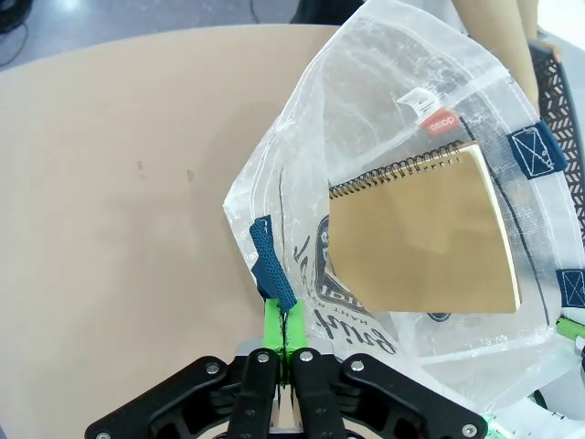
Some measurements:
Q1. How far from the camera would you say the spot at [24, 138] is?
A1. 30 cm.

Q2. At what distance from the camera does the spot at [202, 332] appear?
A2. 35 cm.

Q3. What's the z-distance of the spot at [527, 391] from the camera?
A3. 21 cm.

Q4. Estimate the real-world distance between the spot at [24, 138] and the spot at [214, 64].
A4. 26 cm.

Q5. Tell me how far into the scene the spot at [180, 261] sits, measured from the camera.
A5. 35 cm.

Q6. Please report the distance between the lens and the spot at [214, 64].
A6. 36 cm.

Q7. Tell me the distance from the viewpoint to the spot at [38, 320].
A7. 30 cm.

Q8. Where along the depth axis is the spot at [47, 69], counting from the camera?
A8. 31 cm.

